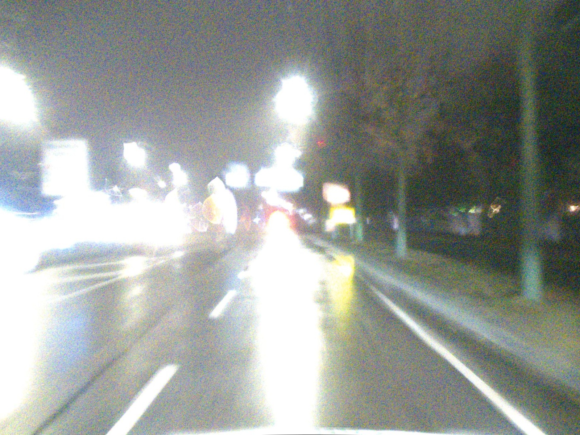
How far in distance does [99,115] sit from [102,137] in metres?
0.77

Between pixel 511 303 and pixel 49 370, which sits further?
pixel 511 303

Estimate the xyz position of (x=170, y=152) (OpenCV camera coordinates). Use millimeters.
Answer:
(-6789, -3547, 33507)

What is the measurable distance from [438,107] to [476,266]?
699 centimetres

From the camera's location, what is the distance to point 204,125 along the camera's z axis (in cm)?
7260

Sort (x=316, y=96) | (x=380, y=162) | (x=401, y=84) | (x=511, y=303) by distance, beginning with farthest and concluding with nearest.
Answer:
(x=380, y=162), (x=316, y=96), (x=401, y=84), (x=511, y=303)

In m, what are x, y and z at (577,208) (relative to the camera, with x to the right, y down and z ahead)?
(16.40, -0.48, 32.86)

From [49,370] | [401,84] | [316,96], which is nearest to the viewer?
[49,370]

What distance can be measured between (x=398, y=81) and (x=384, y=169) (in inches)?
851

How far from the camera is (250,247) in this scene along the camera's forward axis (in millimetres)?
73858

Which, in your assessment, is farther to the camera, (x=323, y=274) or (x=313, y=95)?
(x=323, y=274)

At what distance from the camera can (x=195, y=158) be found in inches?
2871

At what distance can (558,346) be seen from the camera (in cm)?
627

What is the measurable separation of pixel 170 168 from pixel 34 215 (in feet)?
40.2

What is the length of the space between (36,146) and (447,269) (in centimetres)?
1538

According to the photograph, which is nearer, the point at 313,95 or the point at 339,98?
the point at 313,95

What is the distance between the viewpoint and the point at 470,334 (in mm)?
7839

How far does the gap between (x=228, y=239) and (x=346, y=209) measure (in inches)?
1633

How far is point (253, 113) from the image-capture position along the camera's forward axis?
2869 inches

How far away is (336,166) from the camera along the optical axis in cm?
3483

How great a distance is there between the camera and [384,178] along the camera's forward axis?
33438 millimetres

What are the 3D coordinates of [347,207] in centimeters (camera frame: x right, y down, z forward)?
(330, -55, 3372)

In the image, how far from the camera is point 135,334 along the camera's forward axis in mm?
7803
